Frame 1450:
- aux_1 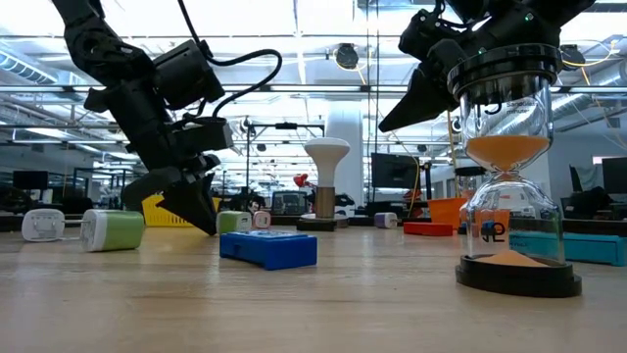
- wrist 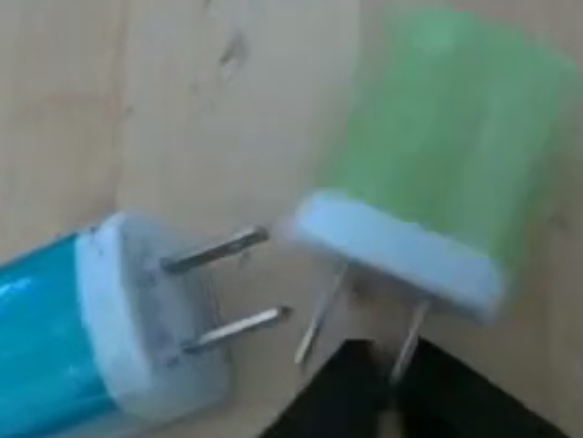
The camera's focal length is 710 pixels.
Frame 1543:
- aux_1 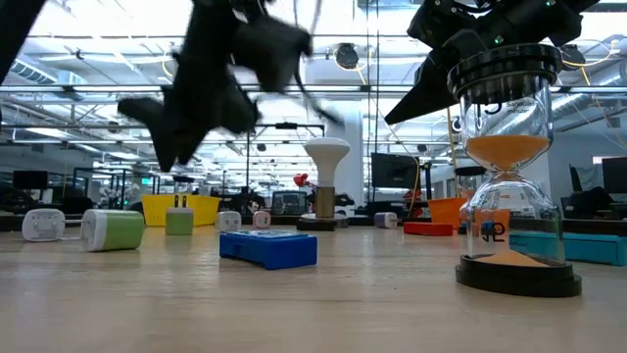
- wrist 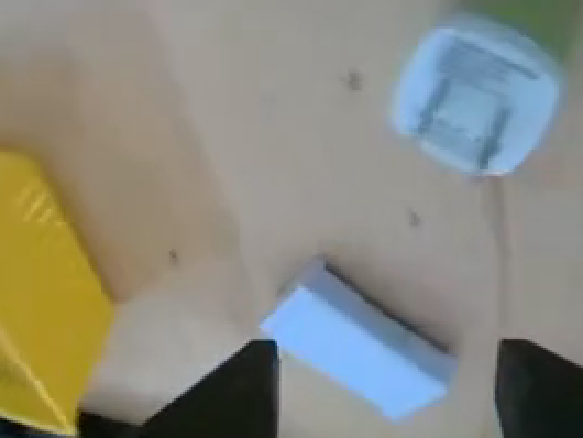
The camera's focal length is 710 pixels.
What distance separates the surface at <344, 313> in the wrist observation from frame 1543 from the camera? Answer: 9.8 inches.
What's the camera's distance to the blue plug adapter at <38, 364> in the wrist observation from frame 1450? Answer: 3.8 inches.
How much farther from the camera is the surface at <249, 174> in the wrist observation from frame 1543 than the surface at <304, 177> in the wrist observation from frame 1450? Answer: 4.7 inches.
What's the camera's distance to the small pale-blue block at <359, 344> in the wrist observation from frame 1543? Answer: 10.0 inches.
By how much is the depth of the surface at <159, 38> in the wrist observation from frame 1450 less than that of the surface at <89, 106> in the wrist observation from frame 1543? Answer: 4.6 inches.
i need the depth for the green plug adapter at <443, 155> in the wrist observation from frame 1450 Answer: 3.5 inches.
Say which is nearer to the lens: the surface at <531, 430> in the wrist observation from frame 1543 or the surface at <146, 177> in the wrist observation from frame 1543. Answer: The surface at <531, 430> in the wrist observation from frame 1543.
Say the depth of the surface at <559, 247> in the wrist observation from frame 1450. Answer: 4.2 inches.
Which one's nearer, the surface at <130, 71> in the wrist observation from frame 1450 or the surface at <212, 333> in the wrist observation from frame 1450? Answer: The surface at <212, 333> in the wrist observation from frame 1450.
